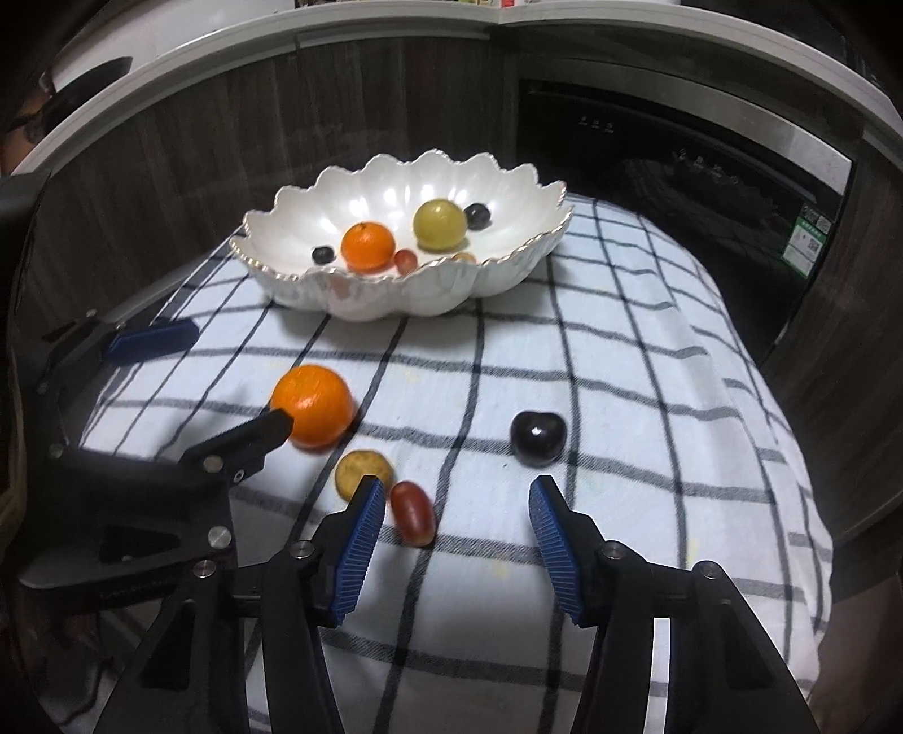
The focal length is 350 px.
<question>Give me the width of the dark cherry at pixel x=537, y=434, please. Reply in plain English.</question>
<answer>To fit around the dark cherry at pixel x=537, y=434, the fingers should spread 1.1 inches.</answer>
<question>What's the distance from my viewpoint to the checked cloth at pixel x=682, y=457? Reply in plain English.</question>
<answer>From where the picture was taken, the checked cloth at pixel x=682, y=457 is about 6.4 inches away.</answer>
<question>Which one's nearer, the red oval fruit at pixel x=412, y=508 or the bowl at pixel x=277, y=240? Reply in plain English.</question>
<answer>Looking at the red oval fruit at pixel x=412, y=508 and the bowl at pixel x=277, y=240, the camera sits closer to the red oval fruit.</answer>
